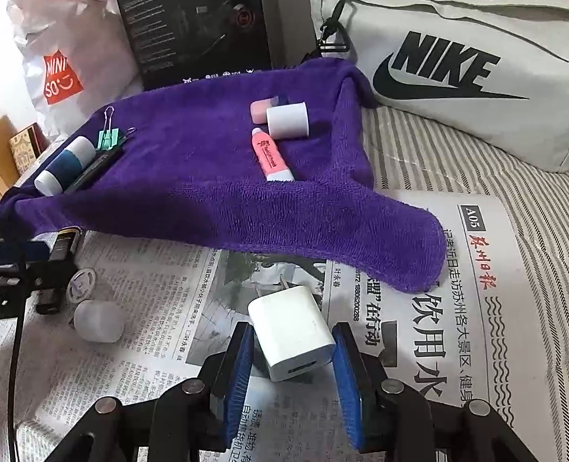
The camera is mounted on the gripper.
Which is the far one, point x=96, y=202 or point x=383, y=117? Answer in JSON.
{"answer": "point x=383, y=117"}
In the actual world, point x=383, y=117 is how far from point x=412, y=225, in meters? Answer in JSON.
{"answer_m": 0.180}
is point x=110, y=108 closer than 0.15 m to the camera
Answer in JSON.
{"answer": false}
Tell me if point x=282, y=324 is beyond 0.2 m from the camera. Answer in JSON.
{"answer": false}
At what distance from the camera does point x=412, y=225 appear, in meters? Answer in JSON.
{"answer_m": 0.121}
